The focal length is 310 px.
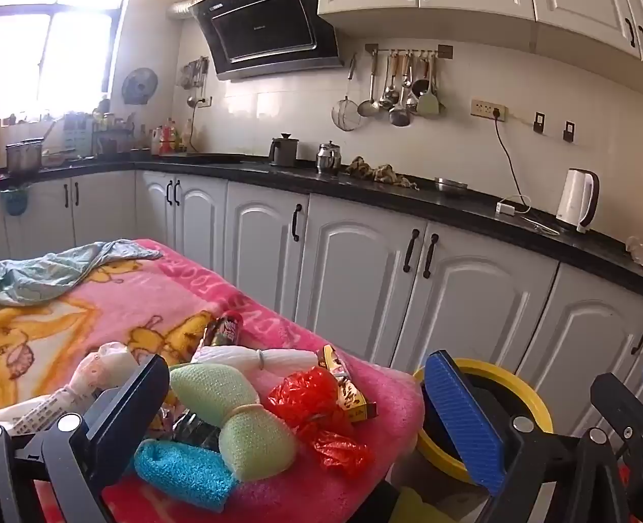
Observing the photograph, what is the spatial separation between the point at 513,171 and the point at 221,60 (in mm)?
1767

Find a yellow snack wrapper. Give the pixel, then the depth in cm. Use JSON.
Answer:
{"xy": [347, 388], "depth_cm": 31.9}

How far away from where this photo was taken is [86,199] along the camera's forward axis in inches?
52.73

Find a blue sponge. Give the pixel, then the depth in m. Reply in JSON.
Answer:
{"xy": [186, 474], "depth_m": 0.174}

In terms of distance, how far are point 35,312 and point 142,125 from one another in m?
2.120

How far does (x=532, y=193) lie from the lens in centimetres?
108.0

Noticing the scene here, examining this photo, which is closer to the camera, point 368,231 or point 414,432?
point 414,432

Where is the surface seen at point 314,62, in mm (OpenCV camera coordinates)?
(-13, -1022, 1381)

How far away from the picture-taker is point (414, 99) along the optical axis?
1.207 meters

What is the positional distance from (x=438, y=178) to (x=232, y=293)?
97.5 cm

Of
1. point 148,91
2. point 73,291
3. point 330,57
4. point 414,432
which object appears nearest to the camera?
point 414,432

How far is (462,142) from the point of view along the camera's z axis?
3.926 feet

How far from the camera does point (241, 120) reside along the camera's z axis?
1.799 metres

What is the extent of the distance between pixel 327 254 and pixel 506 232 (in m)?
0.562

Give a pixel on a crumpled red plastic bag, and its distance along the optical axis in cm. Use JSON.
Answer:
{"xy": [319, 423], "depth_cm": 25.4}

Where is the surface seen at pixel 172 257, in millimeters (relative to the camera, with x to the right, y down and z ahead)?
(-341, -12, 668)

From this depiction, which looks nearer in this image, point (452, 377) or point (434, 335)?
point (452, 377)

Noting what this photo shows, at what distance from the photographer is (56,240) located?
4.013 feet

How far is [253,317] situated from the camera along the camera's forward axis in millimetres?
491

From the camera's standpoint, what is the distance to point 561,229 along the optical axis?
2.837 feet
